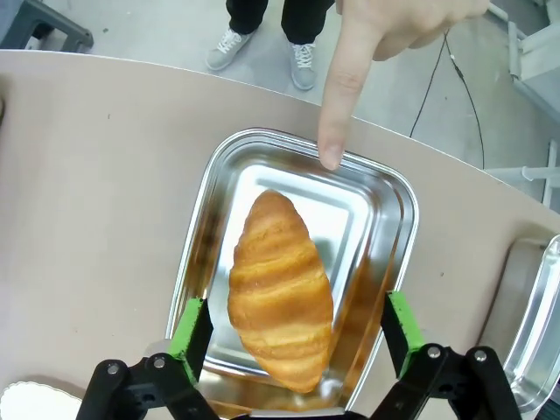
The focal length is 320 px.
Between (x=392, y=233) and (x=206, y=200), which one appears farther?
(x=392, y=233)

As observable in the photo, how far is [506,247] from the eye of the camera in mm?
246

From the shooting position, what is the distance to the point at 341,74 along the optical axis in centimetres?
14.1

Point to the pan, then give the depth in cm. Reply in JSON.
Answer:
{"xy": [399, 210], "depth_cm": 19.1}

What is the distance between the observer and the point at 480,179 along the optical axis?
240mm

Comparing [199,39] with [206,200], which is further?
[199,39]

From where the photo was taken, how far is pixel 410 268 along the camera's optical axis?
0.24m

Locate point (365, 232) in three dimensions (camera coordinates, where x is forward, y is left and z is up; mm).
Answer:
(229, -63, -12)

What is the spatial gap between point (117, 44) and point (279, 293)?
1.34 m

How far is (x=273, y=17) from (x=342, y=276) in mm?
1205

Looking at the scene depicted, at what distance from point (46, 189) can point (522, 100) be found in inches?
72.62

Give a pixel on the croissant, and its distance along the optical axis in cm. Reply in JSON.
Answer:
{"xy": [280, 289], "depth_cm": 18.5}

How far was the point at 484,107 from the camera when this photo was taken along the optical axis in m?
1.18

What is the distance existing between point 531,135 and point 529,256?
60.85 inches

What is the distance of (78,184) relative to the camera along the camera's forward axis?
0.21 meters

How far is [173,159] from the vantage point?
21.8cm

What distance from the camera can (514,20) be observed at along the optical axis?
1.17m

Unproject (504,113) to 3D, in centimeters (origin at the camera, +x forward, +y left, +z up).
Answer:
(119.2, -108.0, 49.7)

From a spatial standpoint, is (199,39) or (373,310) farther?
(199,39)
